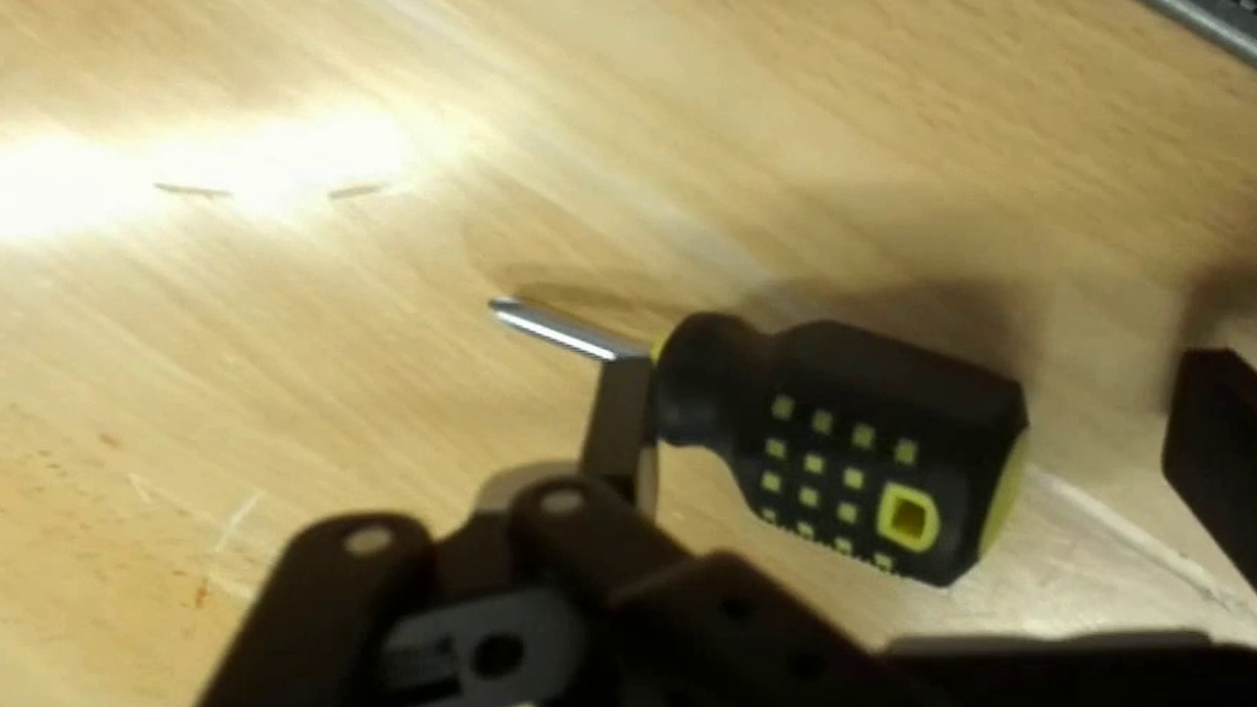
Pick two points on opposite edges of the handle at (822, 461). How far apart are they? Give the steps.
Actual span ≈ 3.4 cm
Edge pixels: (798, 535), (866, 330)
Span in pixels = √((866 − 798)² + (535 − 330)²) = 216 px
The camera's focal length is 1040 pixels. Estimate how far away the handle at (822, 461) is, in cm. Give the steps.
Distance from the camera = focal length × actual span ÷ span in pixels = 1040 × 3.4 ÷ 216 = 16.4 cm
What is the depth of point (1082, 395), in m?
0.174
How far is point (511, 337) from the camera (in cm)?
20.3
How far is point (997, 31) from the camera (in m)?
0.153
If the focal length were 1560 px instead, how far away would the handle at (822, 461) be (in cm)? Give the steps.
Distance from the camera = focal length × actual span ÷ span in pixels = 1560 × 3.4 ÷ 216 = 24.6 cm
